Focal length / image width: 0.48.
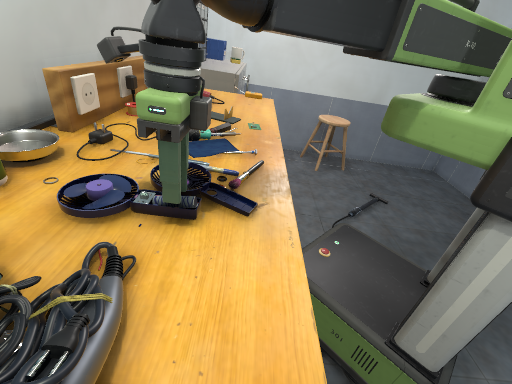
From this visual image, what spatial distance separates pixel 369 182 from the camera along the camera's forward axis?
91.72 inches

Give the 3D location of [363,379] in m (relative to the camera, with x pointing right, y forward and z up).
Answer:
(0.345, 0.813, -0.603)

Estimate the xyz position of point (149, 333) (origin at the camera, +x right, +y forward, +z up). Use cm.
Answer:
(-10.1, 23.9, -13.4)

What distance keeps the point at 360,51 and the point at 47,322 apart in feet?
1.738

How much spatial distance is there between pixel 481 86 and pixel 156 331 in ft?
2.556

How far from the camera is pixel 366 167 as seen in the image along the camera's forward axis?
8.651 feet

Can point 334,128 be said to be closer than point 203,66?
No

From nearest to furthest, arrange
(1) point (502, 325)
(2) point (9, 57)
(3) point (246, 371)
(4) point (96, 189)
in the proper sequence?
(3) point (246, 371), (4) point (96, 189), (2) point (9, 57), (1) point (502, 325)

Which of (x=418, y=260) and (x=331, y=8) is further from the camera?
(x=418, y=260)

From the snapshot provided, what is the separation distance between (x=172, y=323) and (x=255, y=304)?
88 mm

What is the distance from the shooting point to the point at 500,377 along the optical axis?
975mm

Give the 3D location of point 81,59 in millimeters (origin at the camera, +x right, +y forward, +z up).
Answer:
(-515, 747, 391)

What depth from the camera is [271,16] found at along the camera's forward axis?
284mm

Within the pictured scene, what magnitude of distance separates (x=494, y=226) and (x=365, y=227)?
49.21 inches

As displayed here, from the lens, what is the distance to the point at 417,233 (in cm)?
173.2

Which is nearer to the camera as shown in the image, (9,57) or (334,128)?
(9,57)

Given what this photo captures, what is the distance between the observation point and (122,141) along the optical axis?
0.597m

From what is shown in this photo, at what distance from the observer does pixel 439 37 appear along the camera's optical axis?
1.393 feet

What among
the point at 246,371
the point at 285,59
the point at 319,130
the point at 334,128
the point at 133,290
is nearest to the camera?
the point at 246,371

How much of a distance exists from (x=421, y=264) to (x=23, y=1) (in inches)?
75.44

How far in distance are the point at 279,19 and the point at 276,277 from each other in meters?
0.305

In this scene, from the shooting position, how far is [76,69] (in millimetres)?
578

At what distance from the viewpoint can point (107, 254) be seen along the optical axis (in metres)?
0.310
